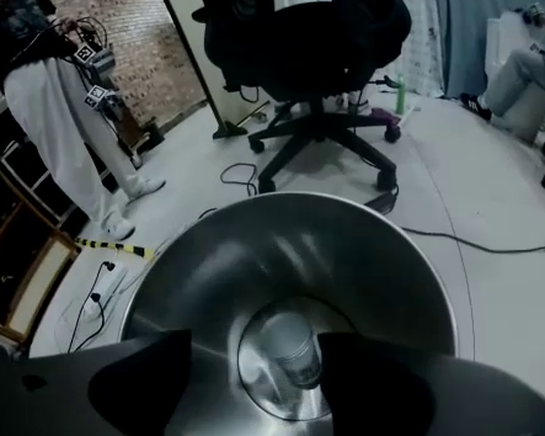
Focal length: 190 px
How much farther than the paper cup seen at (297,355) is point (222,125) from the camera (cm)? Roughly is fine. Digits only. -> 95
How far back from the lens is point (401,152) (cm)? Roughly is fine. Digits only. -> 69
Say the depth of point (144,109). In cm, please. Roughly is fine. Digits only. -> 190
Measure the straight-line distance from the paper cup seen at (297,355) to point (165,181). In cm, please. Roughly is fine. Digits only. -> 112
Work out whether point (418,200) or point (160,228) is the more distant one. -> point (160,228)
